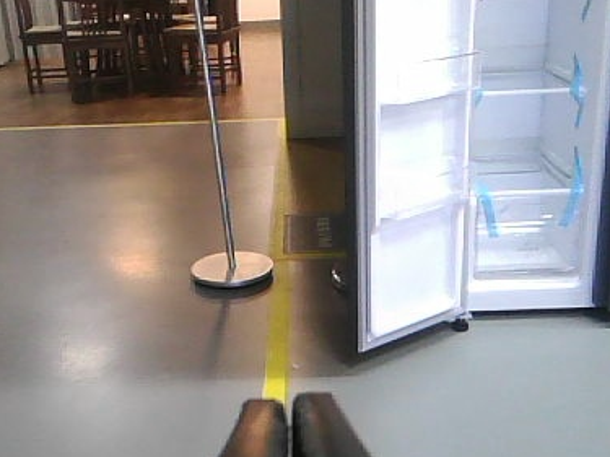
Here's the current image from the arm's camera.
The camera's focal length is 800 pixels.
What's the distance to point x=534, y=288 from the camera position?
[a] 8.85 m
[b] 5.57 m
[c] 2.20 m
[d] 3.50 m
[c]
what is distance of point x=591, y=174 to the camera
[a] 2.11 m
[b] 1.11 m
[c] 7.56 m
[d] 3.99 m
[a]
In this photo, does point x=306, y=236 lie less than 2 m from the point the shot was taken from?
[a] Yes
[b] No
[b]
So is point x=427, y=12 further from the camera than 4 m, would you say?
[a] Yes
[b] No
[b]
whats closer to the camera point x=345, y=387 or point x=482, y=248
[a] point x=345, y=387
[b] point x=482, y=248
[a]
